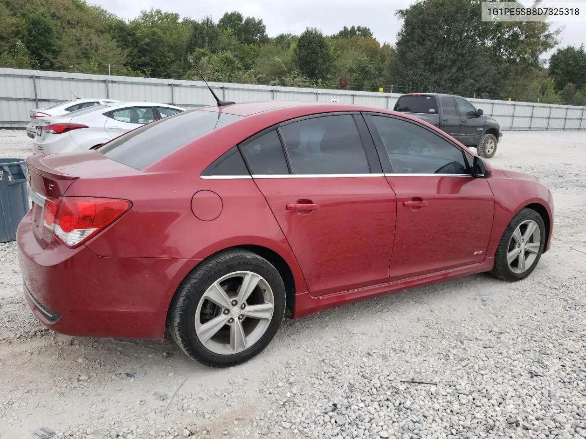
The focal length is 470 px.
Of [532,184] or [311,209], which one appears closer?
[311,209]

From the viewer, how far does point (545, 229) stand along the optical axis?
4.60 metres

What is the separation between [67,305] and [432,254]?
101 inches

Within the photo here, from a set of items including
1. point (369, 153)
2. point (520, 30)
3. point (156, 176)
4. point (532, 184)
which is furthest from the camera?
point (520, 30)

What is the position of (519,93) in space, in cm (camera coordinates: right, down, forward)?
(2450, -1367, 5122)

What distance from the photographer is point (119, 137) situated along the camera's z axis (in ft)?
11.6

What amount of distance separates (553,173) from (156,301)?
12143 millimetres

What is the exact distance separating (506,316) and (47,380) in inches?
129

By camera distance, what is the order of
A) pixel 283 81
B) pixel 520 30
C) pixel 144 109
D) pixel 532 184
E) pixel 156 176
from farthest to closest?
pixel 520 30
pixel 283 81
pixel 144 109
pixel 532 184
pixel 156 176

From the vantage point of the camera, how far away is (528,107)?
106ft

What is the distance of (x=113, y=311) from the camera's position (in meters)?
2.51

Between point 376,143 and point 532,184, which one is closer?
point 376,143

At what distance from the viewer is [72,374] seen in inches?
109

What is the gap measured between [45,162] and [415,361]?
2633 millimetres

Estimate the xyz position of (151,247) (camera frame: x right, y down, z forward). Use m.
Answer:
(-0.74, 0.15, 2.48)

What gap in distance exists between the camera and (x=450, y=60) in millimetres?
46461

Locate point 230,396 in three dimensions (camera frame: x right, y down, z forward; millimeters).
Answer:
(-349, 998, 2650)

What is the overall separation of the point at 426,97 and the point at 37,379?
1276 cm

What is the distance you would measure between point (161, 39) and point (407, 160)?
204ft

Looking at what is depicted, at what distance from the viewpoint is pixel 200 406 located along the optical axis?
256 cm

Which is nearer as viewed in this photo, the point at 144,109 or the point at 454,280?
the point at 454,280

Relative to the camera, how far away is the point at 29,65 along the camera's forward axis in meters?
31.7

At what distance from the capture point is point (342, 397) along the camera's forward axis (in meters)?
2.65
